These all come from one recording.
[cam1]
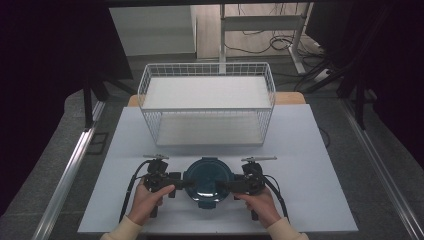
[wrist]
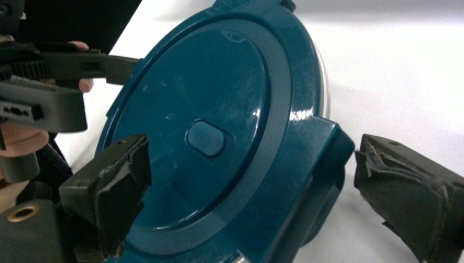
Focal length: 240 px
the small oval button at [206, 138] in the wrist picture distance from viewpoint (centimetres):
9.9
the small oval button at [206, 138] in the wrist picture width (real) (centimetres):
1.1
